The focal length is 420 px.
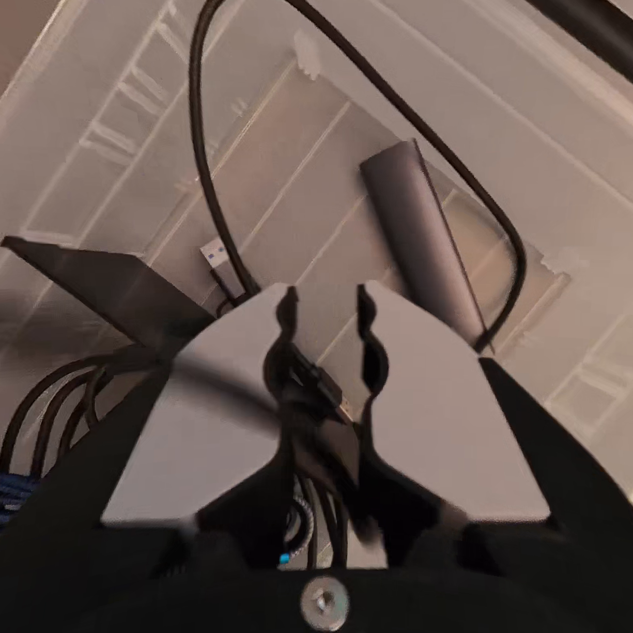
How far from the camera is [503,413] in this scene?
80mm

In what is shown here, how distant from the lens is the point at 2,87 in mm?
225

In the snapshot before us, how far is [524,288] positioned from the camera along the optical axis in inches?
8.20

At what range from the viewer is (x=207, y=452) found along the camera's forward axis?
0.075m

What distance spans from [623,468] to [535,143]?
107 millimetres

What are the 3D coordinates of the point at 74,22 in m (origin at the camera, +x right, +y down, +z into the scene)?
(-0.067, -0.082, 0.118)

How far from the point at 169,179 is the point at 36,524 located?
0.167 m

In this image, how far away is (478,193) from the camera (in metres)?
0.185

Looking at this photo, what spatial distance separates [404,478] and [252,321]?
0.057 m

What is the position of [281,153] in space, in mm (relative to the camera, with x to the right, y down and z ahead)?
(-18, -84, 214)

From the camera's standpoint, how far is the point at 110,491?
0.226 feet

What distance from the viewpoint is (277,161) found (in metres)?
0.215

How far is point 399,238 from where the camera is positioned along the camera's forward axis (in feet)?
0.651

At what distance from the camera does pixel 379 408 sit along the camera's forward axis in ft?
0.269

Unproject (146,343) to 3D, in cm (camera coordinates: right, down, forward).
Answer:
(-5.9, 0.9, 14.7)
